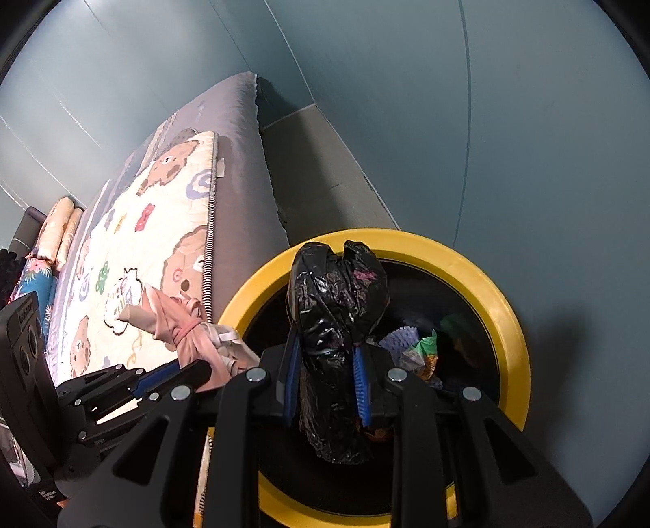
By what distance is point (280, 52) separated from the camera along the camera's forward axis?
1092mm

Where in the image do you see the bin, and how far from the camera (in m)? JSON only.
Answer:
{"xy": [500, 312], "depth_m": 0.150}

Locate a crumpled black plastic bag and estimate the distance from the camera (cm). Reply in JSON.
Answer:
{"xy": [337, 321], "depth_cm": 9.7}

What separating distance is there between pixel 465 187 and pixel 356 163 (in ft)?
2.770

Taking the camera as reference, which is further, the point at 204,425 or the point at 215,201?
the point at 215,201

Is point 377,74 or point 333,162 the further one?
point 333,162

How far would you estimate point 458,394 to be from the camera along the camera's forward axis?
0.064 metres

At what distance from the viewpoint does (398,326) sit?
353mm

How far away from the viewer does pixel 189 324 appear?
0.152 m

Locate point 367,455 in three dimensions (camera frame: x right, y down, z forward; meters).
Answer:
(0.022, 0.103, 0.103)

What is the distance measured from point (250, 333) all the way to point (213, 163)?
0.417m

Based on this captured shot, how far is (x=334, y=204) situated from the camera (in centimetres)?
98.2

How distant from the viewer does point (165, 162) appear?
543mm

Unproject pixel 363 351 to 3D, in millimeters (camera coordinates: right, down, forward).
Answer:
(15, 35, 94)

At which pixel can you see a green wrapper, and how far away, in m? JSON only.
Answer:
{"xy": [425, 345], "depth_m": 0.288}

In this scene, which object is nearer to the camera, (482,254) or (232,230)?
(482,254)

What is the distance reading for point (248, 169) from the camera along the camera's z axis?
56.2 cm

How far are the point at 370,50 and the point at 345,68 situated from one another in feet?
0.726

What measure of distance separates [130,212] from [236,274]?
0.459 meters

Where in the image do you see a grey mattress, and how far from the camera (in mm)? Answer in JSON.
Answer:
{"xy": [240, 195], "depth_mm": 477}

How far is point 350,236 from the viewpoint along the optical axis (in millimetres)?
217
